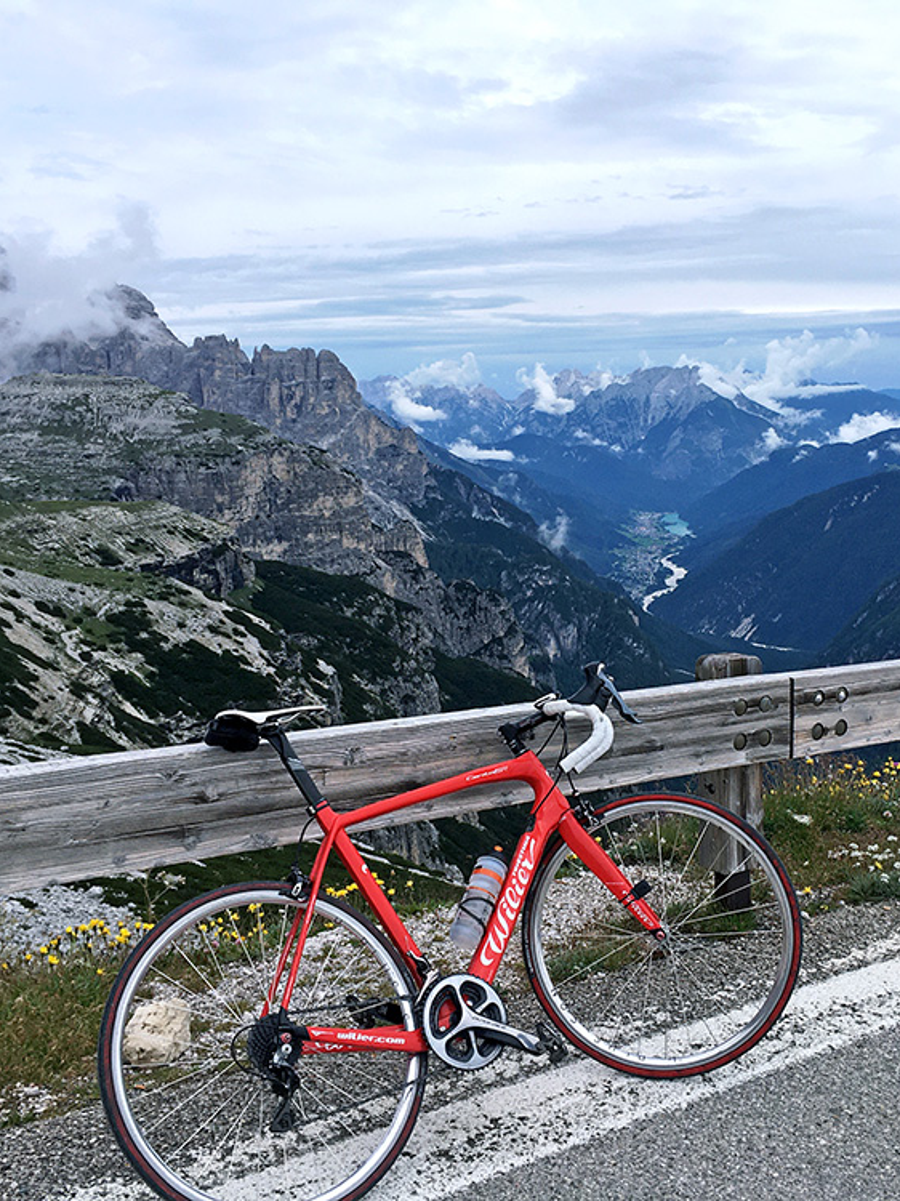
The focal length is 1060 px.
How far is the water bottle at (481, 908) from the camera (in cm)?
407.6
